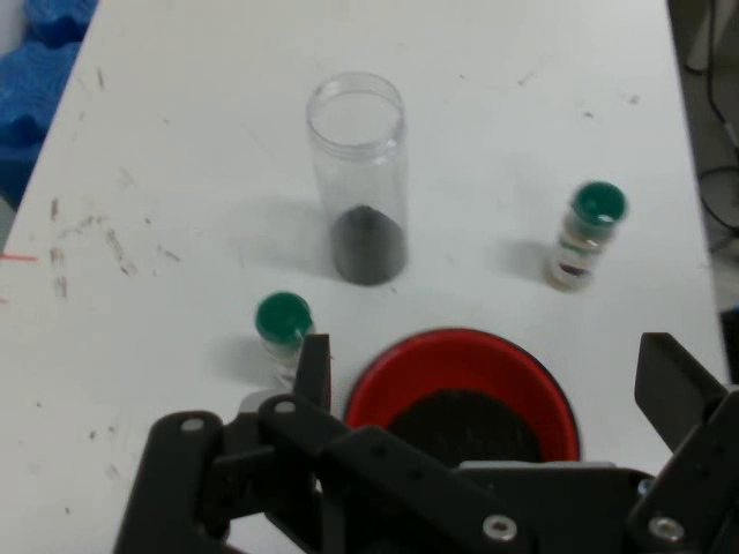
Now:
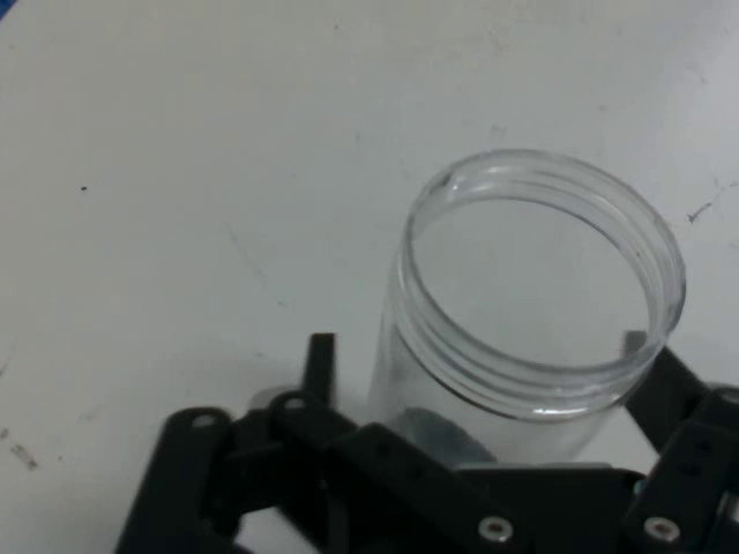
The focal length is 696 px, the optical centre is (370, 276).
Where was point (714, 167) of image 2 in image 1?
[542, 49]
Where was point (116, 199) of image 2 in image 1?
[186, 123]
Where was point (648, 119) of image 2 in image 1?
[503, 23]
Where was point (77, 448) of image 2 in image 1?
[197, 249]
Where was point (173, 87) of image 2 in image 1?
[205, 49]
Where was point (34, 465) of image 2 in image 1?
[177, 259]
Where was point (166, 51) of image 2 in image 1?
[197, 25]
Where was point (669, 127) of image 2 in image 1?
[516, 26]
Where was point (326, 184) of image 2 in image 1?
[305, 96]
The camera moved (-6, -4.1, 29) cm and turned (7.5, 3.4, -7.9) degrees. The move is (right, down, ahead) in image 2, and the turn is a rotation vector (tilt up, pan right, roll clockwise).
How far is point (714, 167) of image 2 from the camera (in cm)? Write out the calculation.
Same point in image 1: (542, 49)
Lens distortion: small
Corrected for the turn = (542, 49) rotated by (-7.5, -3.4, 7.9) degrees = (516, 170)
Parallax in x = 516 − 714 = -198 px
Pixels from centre = 516 − 370 = 146 px
Depth = (focal length × move right − pixels from centre × move ahead) ÷ parallax = (696 × (-6) − 146 × 29) ÷ (-198) = (-4176 − 4234) ÷ (-198) = -8410 ÷ (-198) = 42.5 cm
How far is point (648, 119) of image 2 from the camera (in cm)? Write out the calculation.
Same point in image 1: (503, 23)
Lens distortion: small
Corrected for the turn = (503, 23) rotated by (-7.5, -3.4, 7.9) degrees = (482, 140)
Parallax in x = 482 − 648 = -166 px
Pixels from centre = 482 − 370 = 112 px
Depth = (focal length × move right − pixels from centre × move ahead) ÷ parallax = (696 × (-6) − 112 × 29) ÷ (-166) = (-4176 − 3248) ÷ (-166) = -7424 ÷ (-166) = 44.7 cm
